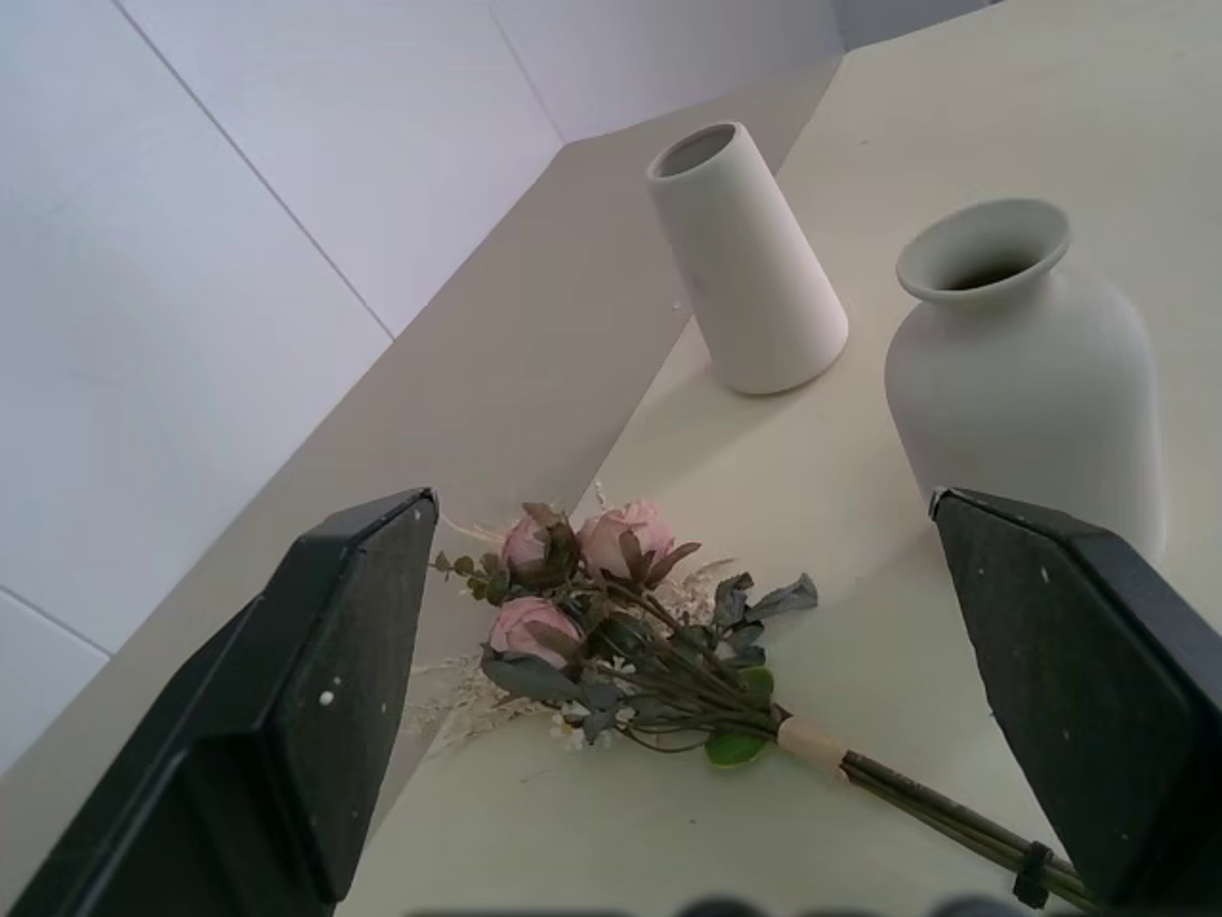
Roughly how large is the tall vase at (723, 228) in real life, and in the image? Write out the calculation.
Physical size: about 14.4 cm
Edges: (680, 142), (800, 383)
Size in pixels = sqrt((800 - 680)^2 + (383 - 142)^2) = 269 px
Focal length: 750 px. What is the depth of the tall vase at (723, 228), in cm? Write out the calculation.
Distance from the camera = focal length * physical size / size in pixels = 750 * 14.4 / 269 = 40.1 cm
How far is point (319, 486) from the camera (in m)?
0.644
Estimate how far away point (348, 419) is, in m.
0.714
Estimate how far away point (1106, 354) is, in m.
0.209
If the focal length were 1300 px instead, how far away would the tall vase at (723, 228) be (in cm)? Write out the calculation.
Distance from the camera = focal length * physical size / size in pixels = 1300 * 14.4 / 269 = 69.6 cm
